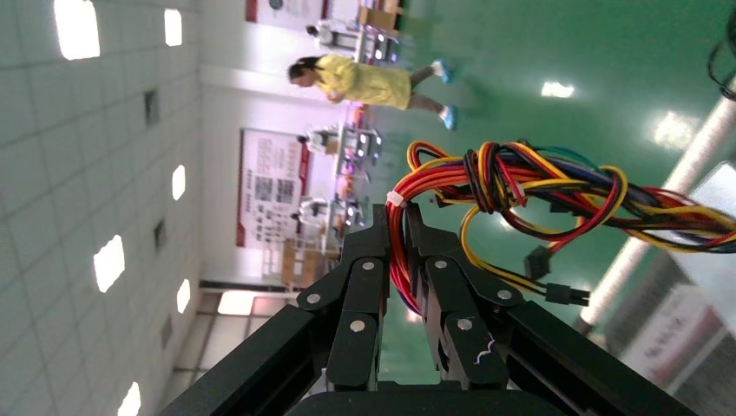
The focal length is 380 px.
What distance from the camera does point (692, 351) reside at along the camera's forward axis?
556 millimetres

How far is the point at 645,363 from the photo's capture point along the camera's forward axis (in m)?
0.580

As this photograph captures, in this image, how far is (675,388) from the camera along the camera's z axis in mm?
579

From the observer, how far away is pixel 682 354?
0.561m

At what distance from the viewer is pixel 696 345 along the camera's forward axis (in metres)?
0.552

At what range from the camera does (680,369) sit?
0.567 meters

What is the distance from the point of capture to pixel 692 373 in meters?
0.557
